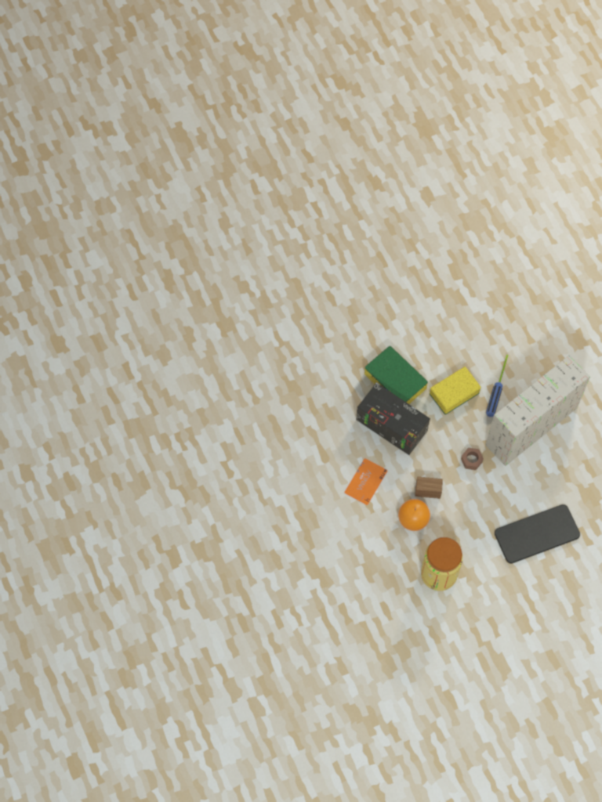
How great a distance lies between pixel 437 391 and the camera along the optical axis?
3323 millimetres

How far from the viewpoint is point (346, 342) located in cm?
340.1

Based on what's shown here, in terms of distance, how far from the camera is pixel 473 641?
10.346 feet

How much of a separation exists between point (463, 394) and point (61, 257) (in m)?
0.894

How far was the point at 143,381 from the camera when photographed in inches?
132.41

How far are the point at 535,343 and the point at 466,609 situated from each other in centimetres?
59.2

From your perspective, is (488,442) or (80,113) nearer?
(488,442)

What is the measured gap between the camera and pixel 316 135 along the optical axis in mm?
3597

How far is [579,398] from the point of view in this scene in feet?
10.782

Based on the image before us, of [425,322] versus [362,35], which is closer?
[425,322]

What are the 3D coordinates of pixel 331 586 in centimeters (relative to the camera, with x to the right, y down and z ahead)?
(5.8, 35.9, 319.5)

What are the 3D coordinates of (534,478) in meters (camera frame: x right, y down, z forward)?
(0.464, 0.155, 3.285)

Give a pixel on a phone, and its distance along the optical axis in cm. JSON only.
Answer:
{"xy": [537, 533], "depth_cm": 323.1}

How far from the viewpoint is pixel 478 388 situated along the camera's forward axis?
3.327m

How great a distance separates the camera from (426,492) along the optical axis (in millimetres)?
3239

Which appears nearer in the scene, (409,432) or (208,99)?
(409,432)

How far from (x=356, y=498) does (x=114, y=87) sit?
1.095m

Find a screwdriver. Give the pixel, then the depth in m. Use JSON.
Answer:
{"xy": [495, 395], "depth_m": 3.337}

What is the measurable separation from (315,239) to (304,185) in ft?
0.440
